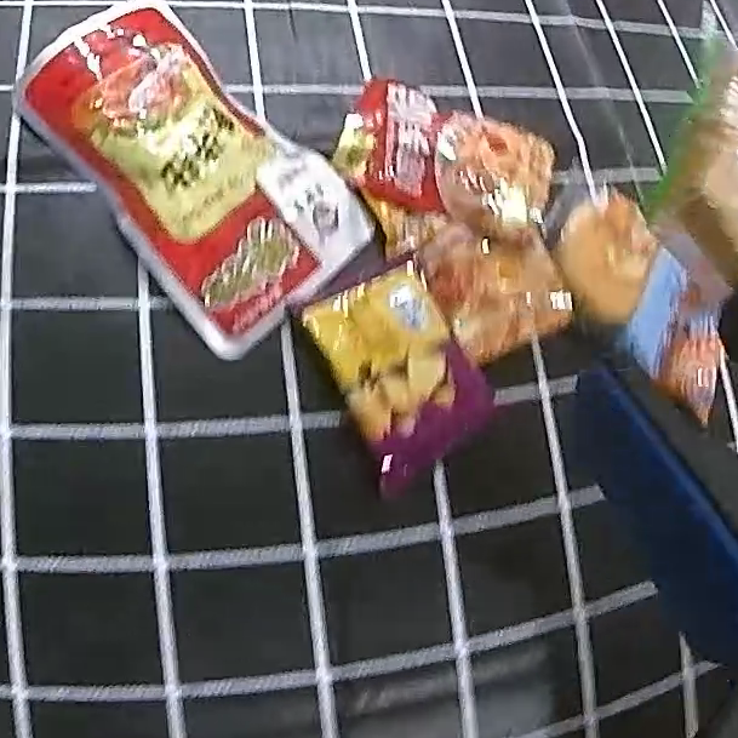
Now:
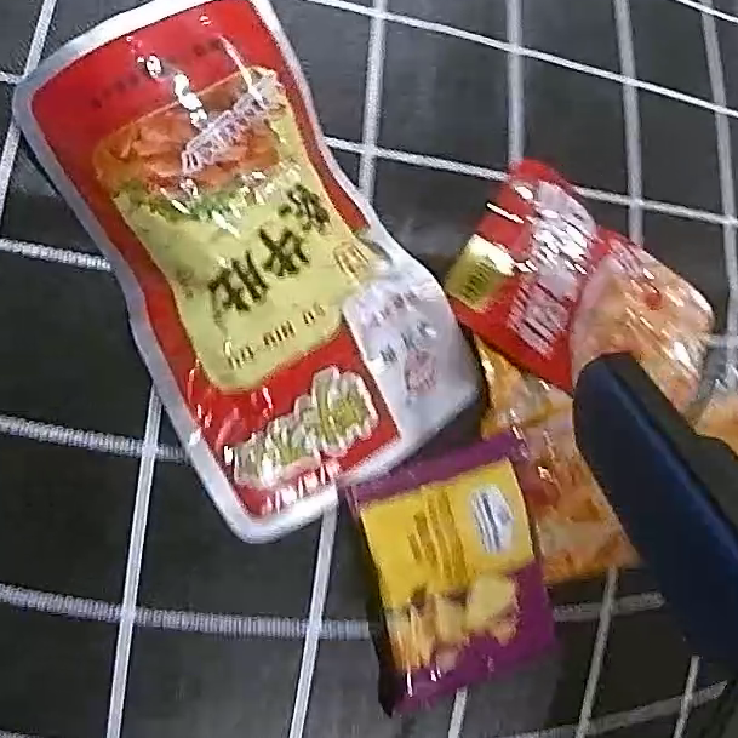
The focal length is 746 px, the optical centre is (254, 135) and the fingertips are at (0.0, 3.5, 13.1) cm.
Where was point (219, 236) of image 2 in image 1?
[161, 142]
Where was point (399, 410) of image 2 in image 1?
[315, 244]
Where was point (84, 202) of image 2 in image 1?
[70, 148]
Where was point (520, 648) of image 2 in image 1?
[464, 412]
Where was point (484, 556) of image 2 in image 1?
[409, 337]
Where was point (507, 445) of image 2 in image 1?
[406, 259]
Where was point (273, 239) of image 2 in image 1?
[197, 138]
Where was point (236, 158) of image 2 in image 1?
[164, 98]
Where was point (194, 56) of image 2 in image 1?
[124, 44]
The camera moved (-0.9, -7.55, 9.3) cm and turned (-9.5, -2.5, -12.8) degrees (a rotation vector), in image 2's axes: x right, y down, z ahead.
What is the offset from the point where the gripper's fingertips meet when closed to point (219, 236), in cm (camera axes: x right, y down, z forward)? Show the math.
Same point in image 1: (161, 142)
Lens distortion: small
Corrected for the turn = (161, 142) rotated by (9.5, 2.5, 12.8) degrees = (207, 1)
Disparity in y = 1 − 236 = -235 px
Pixels from centre = 1 − 135 = -134 px
Depth = (focal length × move down − pixels from centre × move ahead) ÷ disparity = (746 × (-7.55) − (-134) × 9.3) ÷ (-235) = (-5632.3 − (-1246.2)) ÷ (-235) = -4386.1 ÷ (-235) = 18.7 cm
Right of the camera = (x − centre x) × depth ÷ focal length = (219 − 254) × 18.7 ÷ 746 = -0.9 cm
Down from the camera = (y − centre y) × depth ÷ focal length = (236 − 135) × 18.7 ÷ 746 = 2.5 cm
Offset = (right, down, depth) − fingertips = (-0.9, 2.5, 18.7) − (0.0, 3.5, 13.1) = (-0.9, -1.0, 5.6) cm
If I closed now, would that point be between the fingertips? no
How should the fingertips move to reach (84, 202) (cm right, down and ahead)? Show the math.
Same point in image 1: (70, 148)
Lens distortion: small
Corrected for the turn = (70, 148) rotated by (9.5, 2.5, 12.8) degrees = (117, -13)
Disparity in y = -13 − 202 = -215 px
Pixels from centre = -13 − 135 = -148 px
Depth = (focal length × move down − pixels from centre × move ahead) ÷ disparity = (746 × (-7.55) − (-148) × 9.3) ÷ (-215) = (-5632.3 − (-1376.4)) ÷ (-215) = -4255.9 ÷ (-215) = 19.8 cm
Right of the camera = (x − centre x) × depth ÷ focal length = (84 − 254) × 19.8 ÷ 746 = -4.5 cm
Down from the camera = (y − centre y) × depth ÷ focal length = (202 − 135) × 19.8 ÷ 746 = 1.8 cm
Offset = (right, down, depth) − fingertips = (-4.5, 1.8, 19.8) − (0.0, 3.5, 13.1) = (-4.5, -1.7, 6.7) cm
If I closed now, would that point be between the fingertips? no
